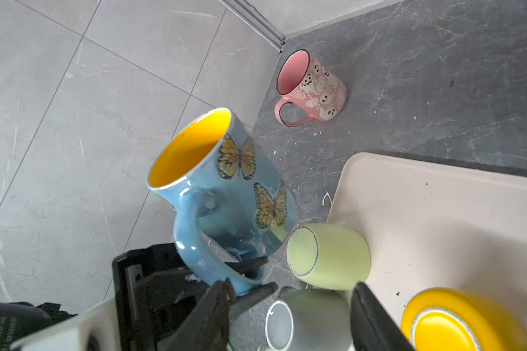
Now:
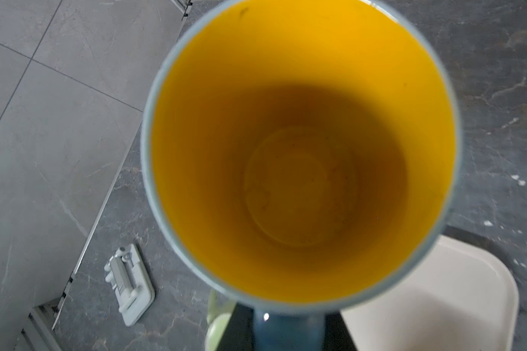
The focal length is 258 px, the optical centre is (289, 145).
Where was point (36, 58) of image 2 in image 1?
[192, 94]
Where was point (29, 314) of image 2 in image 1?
hidden
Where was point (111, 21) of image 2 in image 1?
[233, 64]
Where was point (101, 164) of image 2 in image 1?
hidden
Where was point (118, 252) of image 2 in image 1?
hidden
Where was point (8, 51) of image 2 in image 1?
[180, 90]
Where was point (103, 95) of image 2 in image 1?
hidden
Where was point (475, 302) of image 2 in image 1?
out of view
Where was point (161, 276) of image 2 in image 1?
hidden
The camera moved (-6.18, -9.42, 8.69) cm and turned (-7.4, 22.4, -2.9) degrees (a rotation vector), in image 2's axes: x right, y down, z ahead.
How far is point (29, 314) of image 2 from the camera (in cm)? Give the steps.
Match in image 1: hidden, so can't triangulate
Depth by eye: about 53.6 cm
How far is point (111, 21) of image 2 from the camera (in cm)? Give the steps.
Match in image 1: (233, 64)
Lens distortion: small, but non-square pixels can throw off triangulation
Depth by eye: about 54.4 cm
